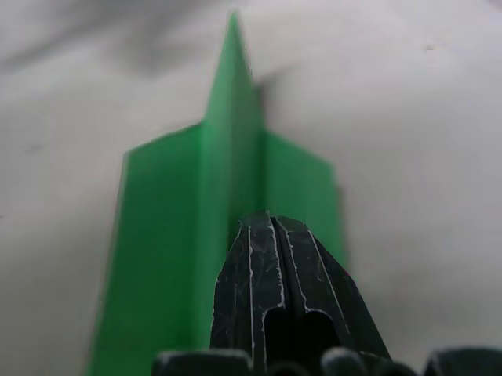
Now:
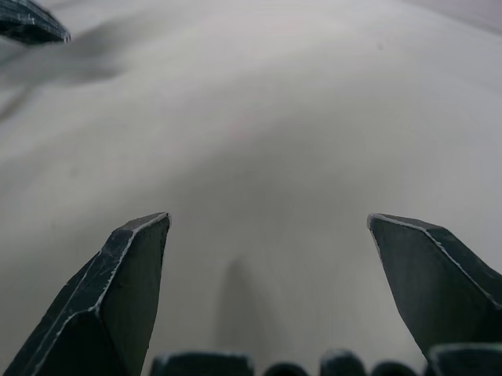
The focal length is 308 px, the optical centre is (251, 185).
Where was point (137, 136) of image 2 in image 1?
[128, 118]
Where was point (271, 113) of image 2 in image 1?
[296, 122]
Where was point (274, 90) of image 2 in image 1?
[304, 90]
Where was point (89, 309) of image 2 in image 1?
on the gripper
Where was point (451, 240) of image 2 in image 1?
on the gripper
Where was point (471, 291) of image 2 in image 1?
on the gripper
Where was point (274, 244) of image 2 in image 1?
hidden
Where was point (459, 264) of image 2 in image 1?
on the gripper
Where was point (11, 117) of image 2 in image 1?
out of view
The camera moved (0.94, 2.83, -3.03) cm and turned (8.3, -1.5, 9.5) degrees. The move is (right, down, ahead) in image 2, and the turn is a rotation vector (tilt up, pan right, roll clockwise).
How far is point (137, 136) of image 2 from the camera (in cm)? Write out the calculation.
In image 1: (128, 118)
Lens distortion: small
With the camera's turn undone = (128, 118) rotated by (-8.3, 1.5, -9.5) degrees = (134, 184)
Shift in y = 184 - 136 = 48 px
Pixels from centre = 184 - 185 = -1 px
Depth = (focal length * move down - pixels from centre * move ahead) / shift = (308 * 2.83 - (-1) * (-3.03)) / 48 = (871.64 - 3.03) / 48 = 868.61 / 48 = 18.1 cm
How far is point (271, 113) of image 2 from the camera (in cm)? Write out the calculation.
In image 1: (296, 122)
Lens distortion: small
With the camera's turn undone = (296, 122) rotated by (-8.3, 1.5, -9.5) degrees = (296, 160)
Shift in y = 160 - 113 = 47 px
Pixels from centre = 160 - 185 = -25 px
Depth = (focal length * move down - pixels from centre * move ahead) / shift = (308 * 2.83 - (-25) * (-3.03)) / 47 = (871.64 - 75.75) / 47 = 795.89 / 47 = 16.9 cm
